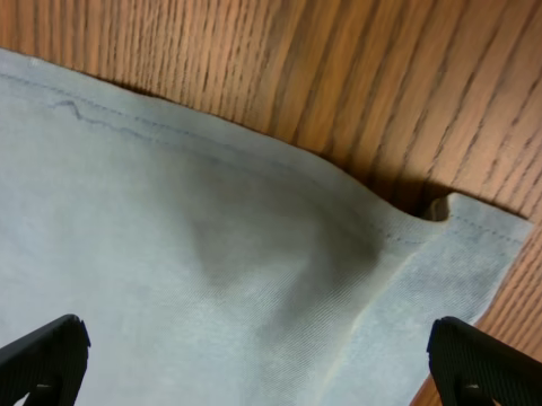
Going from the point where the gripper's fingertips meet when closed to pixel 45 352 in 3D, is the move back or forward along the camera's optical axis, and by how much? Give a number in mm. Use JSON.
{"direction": "back", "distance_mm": 20}

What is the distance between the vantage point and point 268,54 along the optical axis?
126 millimetres

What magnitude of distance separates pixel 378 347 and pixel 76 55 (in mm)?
176

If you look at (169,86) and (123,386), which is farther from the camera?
(123,386)

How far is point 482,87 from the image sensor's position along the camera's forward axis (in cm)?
12.5

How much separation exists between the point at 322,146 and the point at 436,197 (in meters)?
0.048

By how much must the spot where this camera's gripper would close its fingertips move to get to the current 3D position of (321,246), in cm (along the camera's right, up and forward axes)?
(2.4, 1.6, 5.8)

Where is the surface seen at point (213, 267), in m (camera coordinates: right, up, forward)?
(-0.025, -0.029, 0.161)

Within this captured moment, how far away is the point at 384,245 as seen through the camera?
0.493ft

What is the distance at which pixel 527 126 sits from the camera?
129 mm

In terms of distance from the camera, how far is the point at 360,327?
0.550 feet

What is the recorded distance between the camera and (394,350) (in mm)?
171

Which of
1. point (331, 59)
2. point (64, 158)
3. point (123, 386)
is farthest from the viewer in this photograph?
point (123, 386)

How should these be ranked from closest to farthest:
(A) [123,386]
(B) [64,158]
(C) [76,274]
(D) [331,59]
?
(D) [331,59]
(B) [64,158]
(C) [76,274]
(A) [123,386]

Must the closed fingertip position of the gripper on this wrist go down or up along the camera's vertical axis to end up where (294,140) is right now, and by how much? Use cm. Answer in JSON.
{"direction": "up", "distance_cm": 5.8}

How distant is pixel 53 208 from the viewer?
0.509 ft

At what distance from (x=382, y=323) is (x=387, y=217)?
0.053 m

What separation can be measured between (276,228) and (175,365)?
0.315ft

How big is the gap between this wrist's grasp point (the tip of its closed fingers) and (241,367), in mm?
101

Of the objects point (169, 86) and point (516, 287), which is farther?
point (516, 287)

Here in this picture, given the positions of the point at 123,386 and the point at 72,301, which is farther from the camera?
the point at 123,386

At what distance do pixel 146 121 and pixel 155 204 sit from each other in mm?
35

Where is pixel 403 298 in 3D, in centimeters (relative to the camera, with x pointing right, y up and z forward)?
(5.7, -4.1, 16.0)

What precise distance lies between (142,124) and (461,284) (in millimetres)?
144

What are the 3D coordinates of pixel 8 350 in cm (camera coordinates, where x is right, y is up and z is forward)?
(-5.2, -2.9, 7.0)

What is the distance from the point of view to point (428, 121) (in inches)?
5.15

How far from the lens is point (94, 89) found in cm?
13.4
